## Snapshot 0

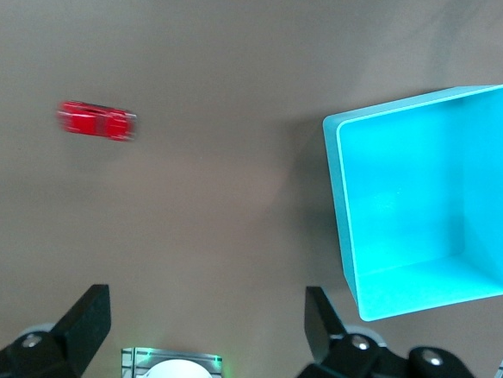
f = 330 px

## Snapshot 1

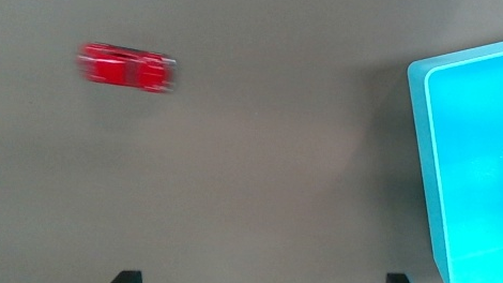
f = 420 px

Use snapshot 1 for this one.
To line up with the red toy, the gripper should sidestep left.
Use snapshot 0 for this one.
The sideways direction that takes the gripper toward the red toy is left.
